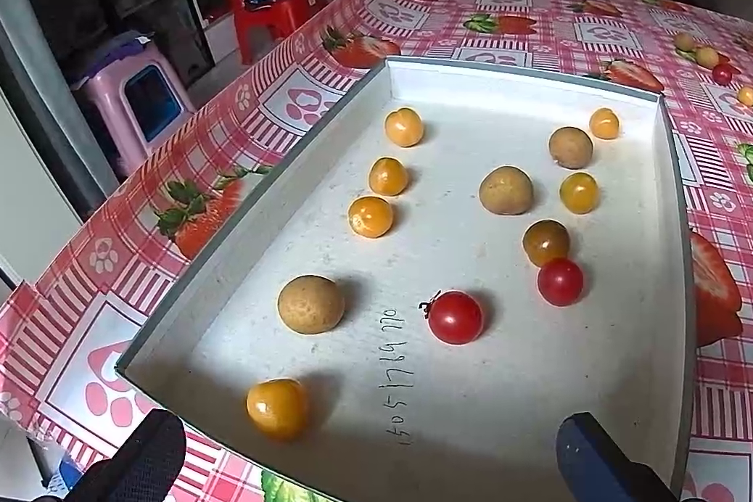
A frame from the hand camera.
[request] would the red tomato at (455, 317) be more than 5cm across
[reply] Nope
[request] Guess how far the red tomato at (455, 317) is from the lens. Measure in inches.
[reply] Roughly 6.8in
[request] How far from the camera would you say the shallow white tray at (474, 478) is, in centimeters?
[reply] Roughly 14.8cm
